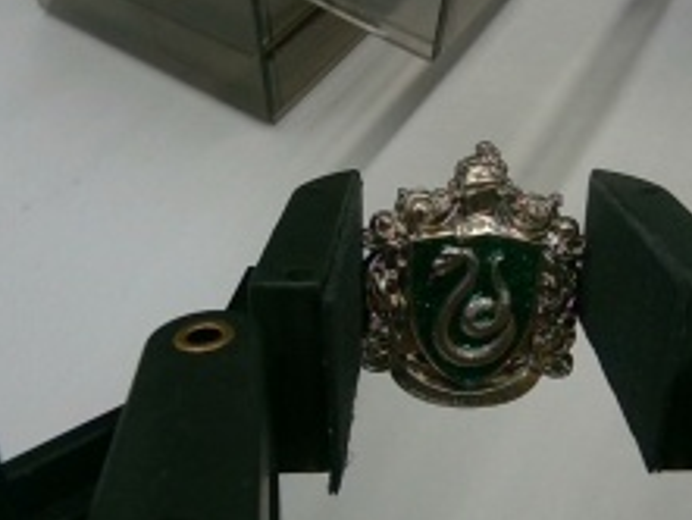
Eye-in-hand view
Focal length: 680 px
What's the depth of the crest-shaped metal badge located at [468, 289] in this frame?
A. 15.7 cm
B. 9.0 cm
=> B
depth of point [242, 402]
A. 2.0 cm
B. 3.0 cm
C. 6.6 cm
D. 4.5 cm
=> C
Which object has the greater depth, point [342, 161] or point [643, 26]?
A. point [342, 161]
B. point [643, 26]
=> B
How far back from the lens is point [51, 264]?
A. 51.1 cm
B. 26.0 cm
C. 13.2 cm
=> B
Please report the distance between the lens and point [537, 505].
A. 64.9 cm
B. 36.6 cm
C. 20.6 cm
D. 11.6 cm
=> C
